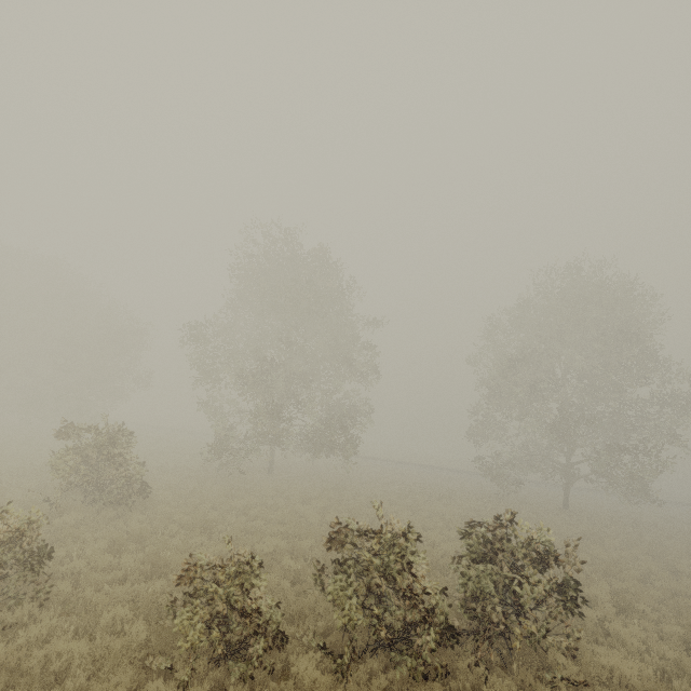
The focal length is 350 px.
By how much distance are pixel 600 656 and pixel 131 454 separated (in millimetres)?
15723

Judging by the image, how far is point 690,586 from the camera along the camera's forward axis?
43.6 feet

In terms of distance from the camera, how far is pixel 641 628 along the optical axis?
9.62 meters

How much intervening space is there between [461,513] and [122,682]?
18560 mm

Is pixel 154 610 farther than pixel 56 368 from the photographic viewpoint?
No

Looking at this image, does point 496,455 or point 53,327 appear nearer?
point 496,455

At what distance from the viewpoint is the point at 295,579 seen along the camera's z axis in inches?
403

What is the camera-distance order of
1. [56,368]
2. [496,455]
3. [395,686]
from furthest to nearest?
1. [56,368]
2. [496,455]
3. [395,686]

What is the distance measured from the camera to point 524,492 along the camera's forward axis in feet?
110

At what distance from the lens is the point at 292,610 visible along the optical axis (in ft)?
26.8

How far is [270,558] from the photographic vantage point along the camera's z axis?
10211 mm

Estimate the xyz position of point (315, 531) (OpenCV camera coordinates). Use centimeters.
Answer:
(-120, 752, 1395)

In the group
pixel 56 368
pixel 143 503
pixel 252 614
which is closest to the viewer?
pixel 252 614

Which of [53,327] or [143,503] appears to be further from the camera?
[53,327]

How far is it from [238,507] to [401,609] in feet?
36.1

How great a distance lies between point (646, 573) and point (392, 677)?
13993 mm

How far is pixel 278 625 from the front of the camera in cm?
641

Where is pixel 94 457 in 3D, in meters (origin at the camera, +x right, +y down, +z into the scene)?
(-9.26, 4.12, 12.75)

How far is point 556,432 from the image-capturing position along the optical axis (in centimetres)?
2341

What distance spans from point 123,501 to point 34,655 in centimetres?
875
